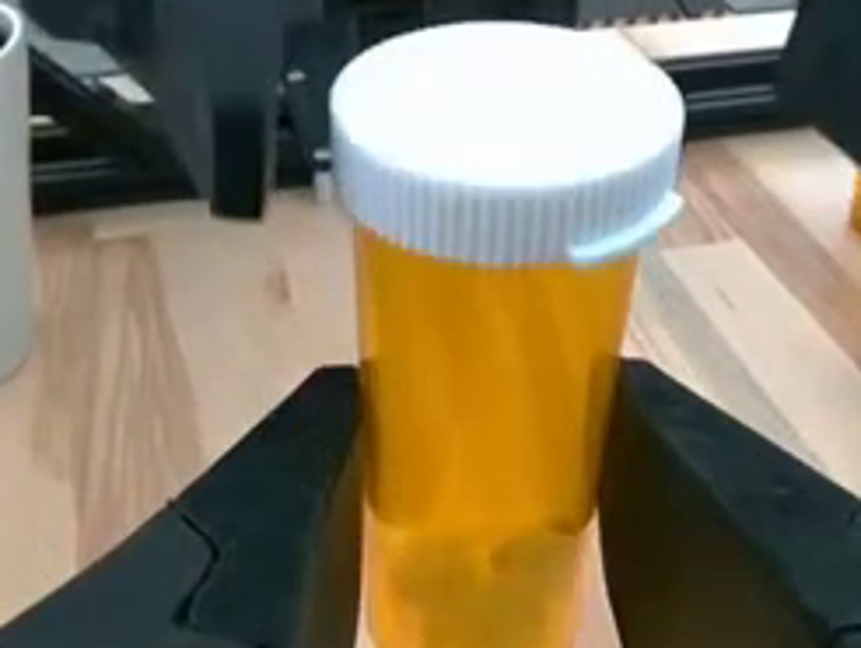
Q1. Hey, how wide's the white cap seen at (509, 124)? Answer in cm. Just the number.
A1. 2.6

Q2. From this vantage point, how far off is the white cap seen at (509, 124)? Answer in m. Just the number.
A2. 0.085

